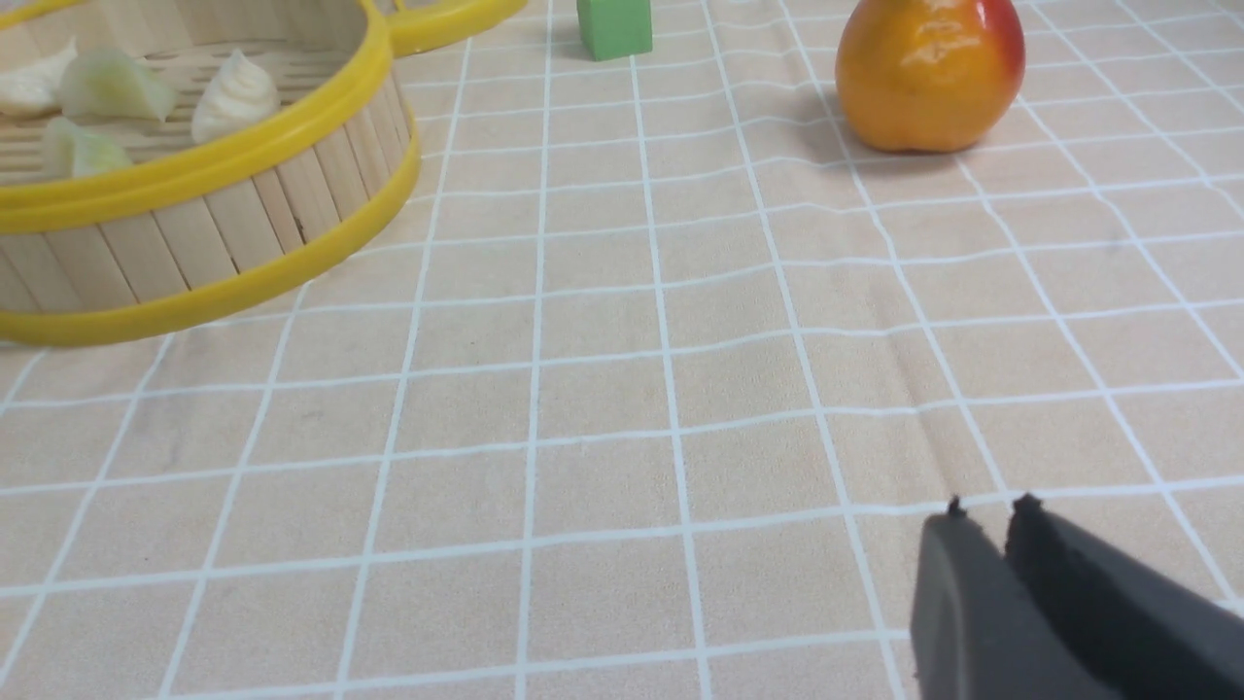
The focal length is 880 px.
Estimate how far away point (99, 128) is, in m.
0.43
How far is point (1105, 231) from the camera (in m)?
0.36
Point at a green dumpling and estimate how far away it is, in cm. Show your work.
Pixel: (110, 86)
Opposite edges: (61, 80), (170, 86)
Apparent size = √((170 - 61)² + (86 - 80)²) = 109 px
True size ≈ 5.2 cm
Distance from the camera = focal length × true size / apparent size = 880 × 5.2 / 109 = 42.0 cm
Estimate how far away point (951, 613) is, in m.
0.09
